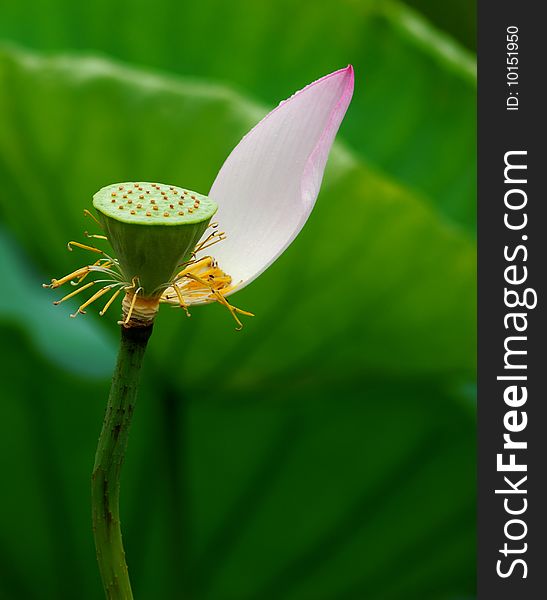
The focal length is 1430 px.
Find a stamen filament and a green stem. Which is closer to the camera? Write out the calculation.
Stamen filament: at (66, 278), depth ≈ 50.2 cm
Green stem: at (115, 462), depth ≈ 45.6 cm
Comparison: 45.6 < 50.2
Closer: green stem
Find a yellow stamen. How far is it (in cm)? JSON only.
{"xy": [222, 300], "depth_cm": 50.6}
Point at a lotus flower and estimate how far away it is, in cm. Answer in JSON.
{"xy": [239, 225], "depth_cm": 48.5}
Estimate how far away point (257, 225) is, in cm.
47.9
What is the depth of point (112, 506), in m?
0.455
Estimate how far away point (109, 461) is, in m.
0.456
